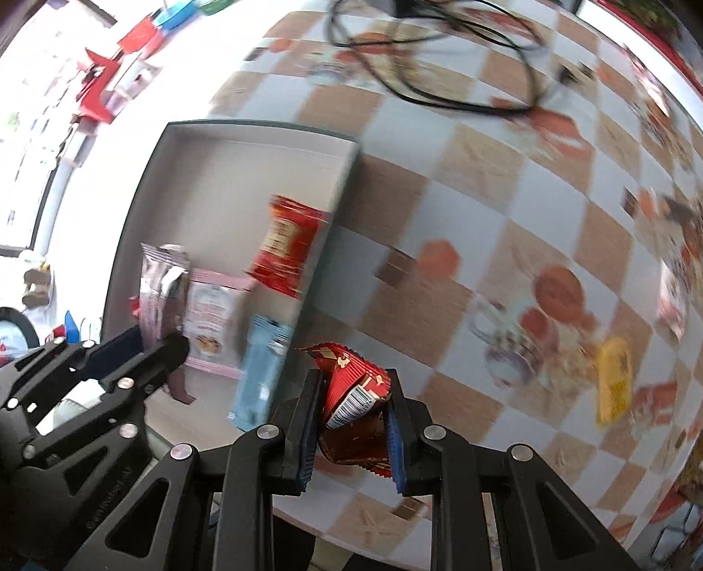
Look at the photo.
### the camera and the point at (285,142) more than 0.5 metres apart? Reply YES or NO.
NO

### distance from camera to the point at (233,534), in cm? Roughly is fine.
Roughly 4 centimetres from the viewpoint.

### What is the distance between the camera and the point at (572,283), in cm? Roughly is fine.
It's roughly 18 centimetres from the lens.

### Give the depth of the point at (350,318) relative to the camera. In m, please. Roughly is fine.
About 0.21 metres from the camera.

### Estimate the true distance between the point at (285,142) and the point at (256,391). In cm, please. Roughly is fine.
It's about 20 centimetres.

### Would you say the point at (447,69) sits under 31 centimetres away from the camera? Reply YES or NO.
YES

